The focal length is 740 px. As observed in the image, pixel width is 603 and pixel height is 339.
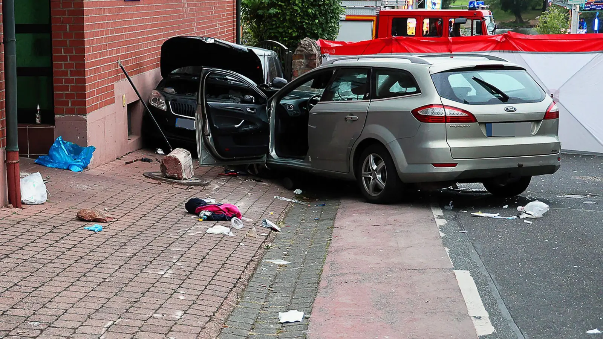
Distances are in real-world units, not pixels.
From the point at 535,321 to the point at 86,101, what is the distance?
21.4 feet

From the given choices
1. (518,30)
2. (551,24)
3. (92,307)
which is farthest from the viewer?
(518,30)

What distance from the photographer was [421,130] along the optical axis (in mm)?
7957

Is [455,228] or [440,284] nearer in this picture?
[440,284]

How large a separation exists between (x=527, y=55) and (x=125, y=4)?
302 inches

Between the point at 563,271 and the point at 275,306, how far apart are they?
2.33 meters

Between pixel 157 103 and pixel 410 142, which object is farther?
pixel 157 103

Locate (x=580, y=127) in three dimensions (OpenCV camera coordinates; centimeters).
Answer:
(509, -76, 1352)

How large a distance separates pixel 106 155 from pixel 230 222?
335 centimetres

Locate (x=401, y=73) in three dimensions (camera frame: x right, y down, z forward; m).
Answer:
(1.14, -1.10, 8.50)

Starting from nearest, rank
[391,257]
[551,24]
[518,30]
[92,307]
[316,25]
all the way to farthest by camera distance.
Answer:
1. [92,307]
2. [391,257]
3. [316,25]
4. [551,24]
5. [518,30]

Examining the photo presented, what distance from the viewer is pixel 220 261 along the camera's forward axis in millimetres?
6234

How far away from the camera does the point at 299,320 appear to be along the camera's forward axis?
505cm

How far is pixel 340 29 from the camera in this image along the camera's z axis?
25.8m

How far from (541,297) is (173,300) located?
2615 mm

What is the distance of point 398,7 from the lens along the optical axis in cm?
3231

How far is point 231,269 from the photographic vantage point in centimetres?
607

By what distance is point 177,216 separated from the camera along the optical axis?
7.69 meters

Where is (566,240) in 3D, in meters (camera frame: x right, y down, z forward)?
(2.46, 0.65, 6.87)

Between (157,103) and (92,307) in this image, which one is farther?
(157,103)

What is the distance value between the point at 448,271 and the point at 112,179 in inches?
190

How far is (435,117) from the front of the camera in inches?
311

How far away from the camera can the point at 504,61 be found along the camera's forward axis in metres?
8.65
